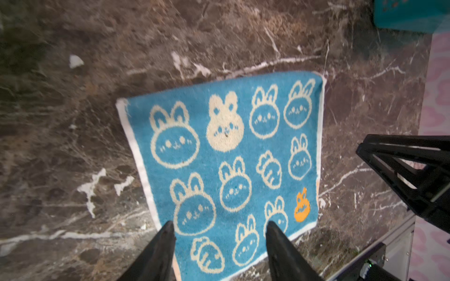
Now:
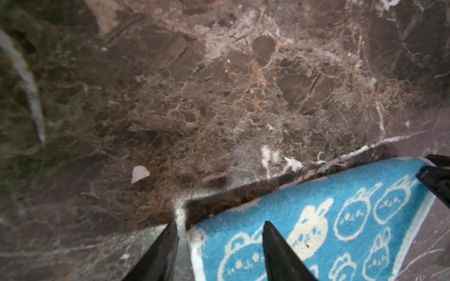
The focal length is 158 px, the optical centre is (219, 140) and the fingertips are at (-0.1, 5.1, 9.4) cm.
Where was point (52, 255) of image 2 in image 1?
[15, 116]
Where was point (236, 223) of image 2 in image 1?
[151, 97]
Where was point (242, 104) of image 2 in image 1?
[148, 18]
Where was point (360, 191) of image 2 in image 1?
[259, 90]
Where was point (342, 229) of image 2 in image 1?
[258, 128]
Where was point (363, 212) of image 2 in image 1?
[273, 115]
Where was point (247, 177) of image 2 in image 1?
[164, 75]
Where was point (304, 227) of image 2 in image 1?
[220, 120]
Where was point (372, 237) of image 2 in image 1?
[287, 139]
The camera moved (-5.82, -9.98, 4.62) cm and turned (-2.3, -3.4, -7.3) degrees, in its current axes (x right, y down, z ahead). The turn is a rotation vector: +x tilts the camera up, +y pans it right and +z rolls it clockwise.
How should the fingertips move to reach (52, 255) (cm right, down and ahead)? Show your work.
Match in image 1: (15, 116)
Lens distortion: small
Corrected for the turn = (15, 116) rotated by (2.3, 3.4, 7.3) degrees = (41, 88)
Shift in y = 88 - 255 = -167 px
Pixels from centre = 88 - 140 = -52 px
Depth = (focal length * move down - pixels from centre * move ahead) / shift = (158 * (-9.98) - (-52) * 4.62) / (-167) = (-1576.84 - (-240.24)) / (-167) = -1336.6 / (-167) = 8.0 cm
Right of the camera ~ -8.5 cm
Down from the camera ~ 5.5 cm
From the fingertips = (right, down, depth) - fingertips = (-8.5, 5.5, 8.0) - (-0.1, 5.1, 9.4) = (-8.4, 0.4, -1.4) cm
Would closing now pinch that exact spot? no
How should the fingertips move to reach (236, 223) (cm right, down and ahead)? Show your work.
Match in image 1: (151, 97)
Lens distortion: small
Corrected for the turn = (151, 97) rotated by (2.3, 3.4, 7.3) degrees = (167, 84)
Shift in y = 84 - 223 = -139 px
Pixels from centre = 84 - 140 = -56 px
Depth = (focal length * move down - pixels from centre * move ahead) / shift = (158 * (-9.98) - (-56) * 4.62) / (-139) = (-1576.84 - (-258.72)) / (-139) = -1318.12 / (-139) = 9.5 cm
Right of the camera ~ 1.0 cm
Down from the camera ~ 4.7 cm
From the fingertips = (right, down, depth) - fingertips = (1.0, 4.7, 9.5) - (-0.1, 5.1, 9.4) = (1.1, -0.4, 0.1) cm
Would closing now pinch that exact spot? yes
